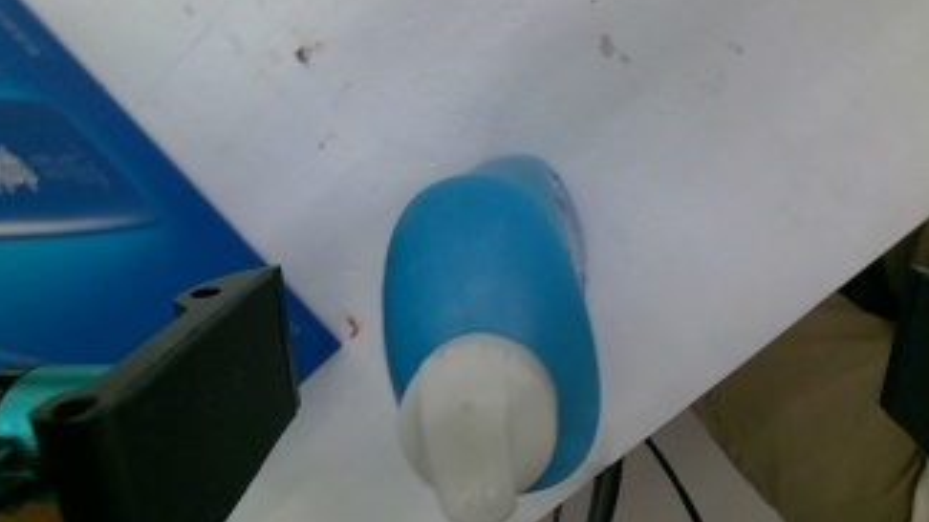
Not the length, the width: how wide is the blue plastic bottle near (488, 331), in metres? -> 0.049
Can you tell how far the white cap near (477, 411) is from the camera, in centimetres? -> 12.0
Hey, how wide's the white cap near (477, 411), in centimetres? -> 3.2
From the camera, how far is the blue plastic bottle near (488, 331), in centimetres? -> 13.8
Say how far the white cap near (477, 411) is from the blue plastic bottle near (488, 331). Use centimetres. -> 2.3
